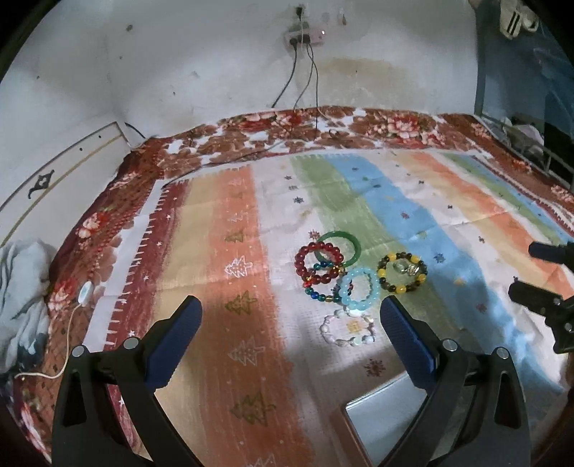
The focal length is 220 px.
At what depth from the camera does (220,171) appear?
0.608 m

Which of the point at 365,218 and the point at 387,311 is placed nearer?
the point at 387,311

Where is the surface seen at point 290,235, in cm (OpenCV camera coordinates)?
(-0.1, -0.3, 37.4)

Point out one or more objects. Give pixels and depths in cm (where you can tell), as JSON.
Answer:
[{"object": "open grey metal box", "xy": [380, 420]}, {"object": "grey garment", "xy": [18, 283]}, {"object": "red bead bracelet", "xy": [318, 262]}, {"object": "green bangle", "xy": [339, 246]}, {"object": "floral bedspread", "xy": [250, 136], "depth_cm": 78.9}, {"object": "white cord switch", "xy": [85, 291]}]

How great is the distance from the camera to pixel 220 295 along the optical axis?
0.286 metres

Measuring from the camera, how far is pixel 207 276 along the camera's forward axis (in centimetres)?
31.4

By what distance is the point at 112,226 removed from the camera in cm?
42.9

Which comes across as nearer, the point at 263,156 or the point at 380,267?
the point at 380,267

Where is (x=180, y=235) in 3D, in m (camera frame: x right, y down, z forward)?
(-0.215, -0.003, 0.396)

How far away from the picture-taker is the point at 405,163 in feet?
1.986

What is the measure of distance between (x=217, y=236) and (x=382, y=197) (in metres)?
0.354

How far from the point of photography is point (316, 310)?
26.3 cm

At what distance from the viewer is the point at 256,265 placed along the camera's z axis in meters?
0.327

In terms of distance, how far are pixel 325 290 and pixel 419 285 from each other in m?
0.139

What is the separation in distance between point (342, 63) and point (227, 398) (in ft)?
3.960

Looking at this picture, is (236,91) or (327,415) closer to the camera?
(327,415)

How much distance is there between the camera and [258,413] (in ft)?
0.532

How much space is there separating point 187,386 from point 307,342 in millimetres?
148
